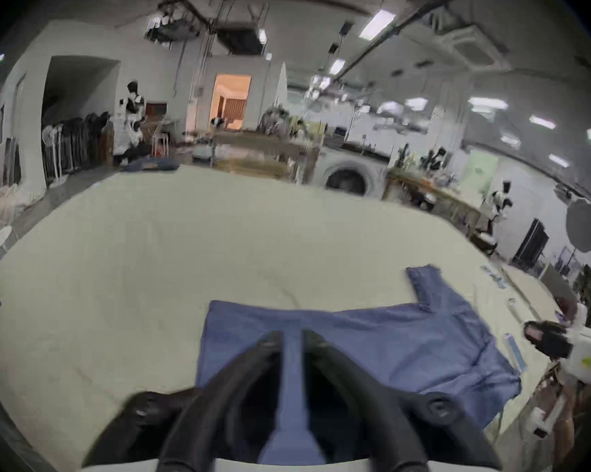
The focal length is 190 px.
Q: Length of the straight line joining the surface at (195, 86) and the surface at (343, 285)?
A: 656.7 centimeters
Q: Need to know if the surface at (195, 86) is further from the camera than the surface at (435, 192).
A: yes
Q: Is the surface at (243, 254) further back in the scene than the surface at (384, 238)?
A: no
